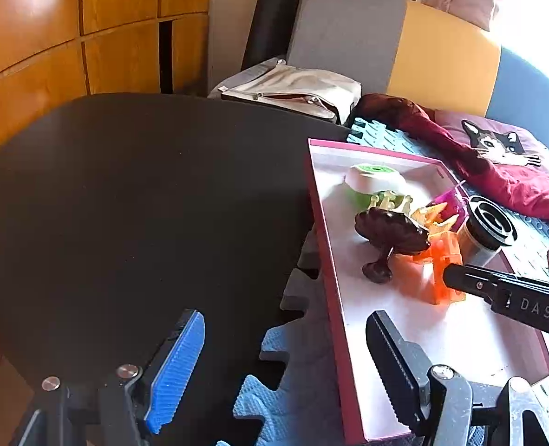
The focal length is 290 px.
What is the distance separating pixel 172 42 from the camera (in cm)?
94.1

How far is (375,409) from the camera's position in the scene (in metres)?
0.142

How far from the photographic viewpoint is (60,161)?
0.346 meters

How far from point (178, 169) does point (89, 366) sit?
0.807 ft

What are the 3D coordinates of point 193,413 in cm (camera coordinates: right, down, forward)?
(-5.0, 11.5, 14.0)

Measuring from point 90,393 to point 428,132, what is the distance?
1.774 feet

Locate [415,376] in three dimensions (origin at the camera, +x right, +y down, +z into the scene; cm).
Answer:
(4.2, 4.5, 6.8)

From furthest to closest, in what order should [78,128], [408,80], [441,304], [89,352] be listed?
[408,80]
[78,128]
[441,304]
[89,352]

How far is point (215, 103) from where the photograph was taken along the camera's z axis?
1.670 ft

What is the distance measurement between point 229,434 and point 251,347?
62 mm

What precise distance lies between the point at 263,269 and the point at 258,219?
0.202 feet

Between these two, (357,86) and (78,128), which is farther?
(357,86)

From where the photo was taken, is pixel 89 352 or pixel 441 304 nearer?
pixel 89 352

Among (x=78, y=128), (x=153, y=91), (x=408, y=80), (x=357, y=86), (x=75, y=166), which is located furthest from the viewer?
(x=153, y=91)

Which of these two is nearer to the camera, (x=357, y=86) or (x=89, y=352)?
(x=89, y=352)

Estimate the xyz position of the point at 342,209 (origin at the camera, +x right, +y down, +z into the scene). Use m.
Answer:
(0.066, -0.014, 0.275)

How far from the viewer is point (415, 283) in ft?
0.711

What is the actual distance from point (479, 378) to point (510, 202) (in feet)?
1.040

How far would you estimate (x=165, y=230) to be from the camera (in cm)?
25.5

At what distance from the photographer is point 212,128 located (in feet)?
1.384

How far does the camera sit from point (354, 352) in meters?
0.171

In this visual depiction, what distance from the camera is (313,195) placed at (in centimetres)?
25.8

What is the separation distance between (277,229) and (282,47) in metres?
0.977
